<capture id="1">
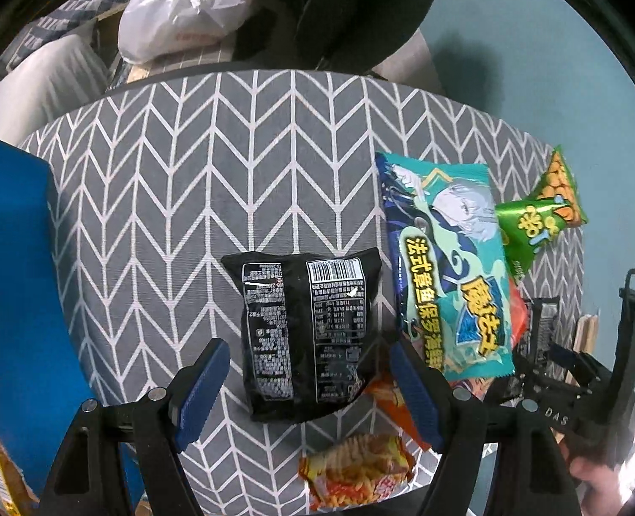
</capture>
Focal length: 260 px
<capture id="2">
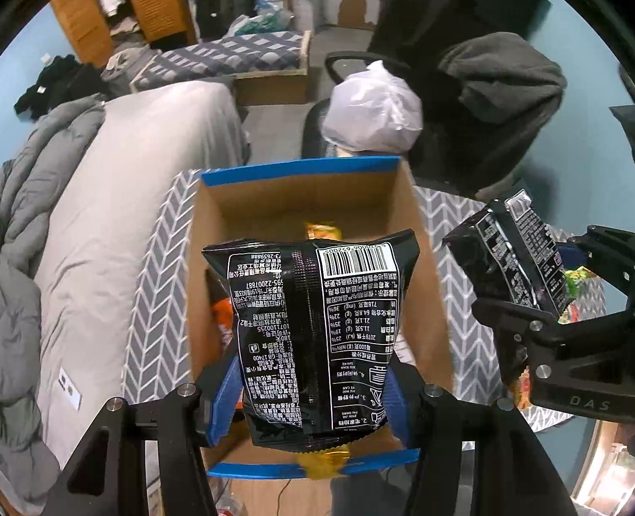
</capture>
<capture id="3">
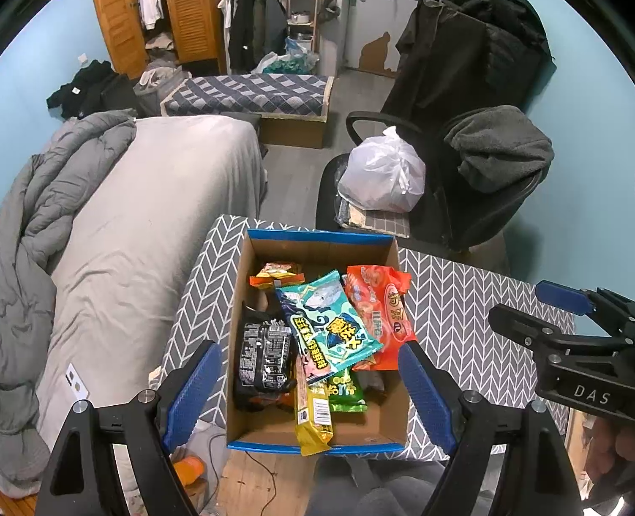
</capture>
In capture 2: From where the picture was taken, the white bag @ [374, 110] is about 529 mm away.
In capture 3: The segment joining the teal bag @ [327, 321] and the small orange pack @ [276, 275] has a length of 110 mm.
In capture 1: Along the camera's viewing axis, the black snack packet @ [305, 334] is 131 mm out.
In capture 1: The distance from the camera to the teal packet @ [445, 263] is 144 mm.
